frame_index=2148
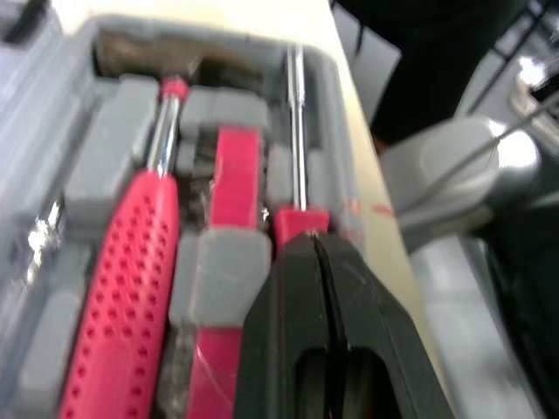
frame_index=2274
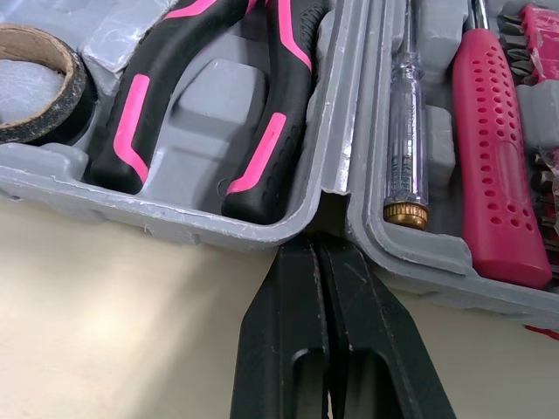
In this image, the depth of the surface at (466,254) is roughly 7.8 centimetres.
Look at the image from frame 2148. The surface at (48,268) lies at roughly 9.2 centimetres from the camera.
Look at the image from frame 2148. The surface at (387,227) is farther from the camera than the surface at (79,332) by 4.5 centimetres.
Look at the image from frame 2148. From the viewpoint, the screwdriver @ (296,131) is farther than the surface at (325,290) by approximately 5.9 centimetres.
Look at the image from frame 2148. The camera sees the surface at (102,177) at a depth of 10.2 centimetres.
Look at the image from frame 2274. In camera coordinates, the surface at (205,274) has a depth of 9.8 centimetres.
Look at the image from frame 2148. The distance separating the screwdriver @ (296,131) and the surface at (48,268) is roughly 9.0 centimetres.
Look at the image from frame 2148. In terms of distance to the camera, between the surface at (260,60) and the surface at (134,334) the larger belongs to the surface at (260,60).
